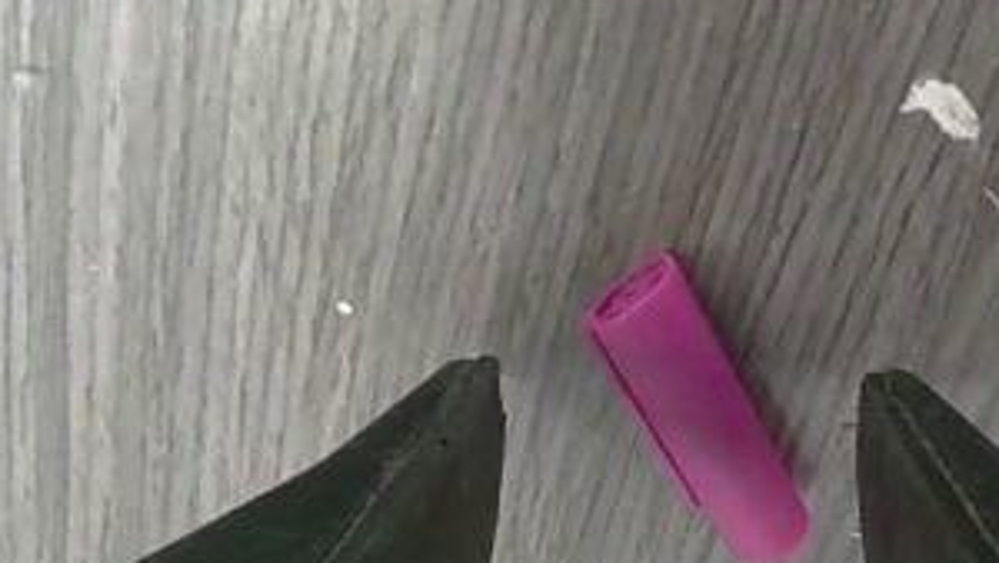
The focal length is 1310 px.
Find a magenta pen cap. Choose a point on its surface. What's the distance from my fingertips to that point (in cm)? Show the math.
Where the fingertips would meet: at (675, 385), depth ≈ 14.9 cm
Magenta pen cap: at (651, 331), depth ≈ 14.5 cm
Ahead = object depth - fingertip depth = 14.5 - 14.9 = -0.4 cm
Right of the fingertips ≈ -0.3 cm
Down from the fingertips ≈ -0.6 cm
Total distance = √(ahead² + right² + down²) = √((-0.4)² + (-0.3)² + (-0.6)²) = 0.8 cm
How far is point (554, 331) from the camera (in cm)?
15.5
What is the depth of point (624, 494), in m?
0.167
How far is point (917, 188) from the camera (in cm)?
14.4
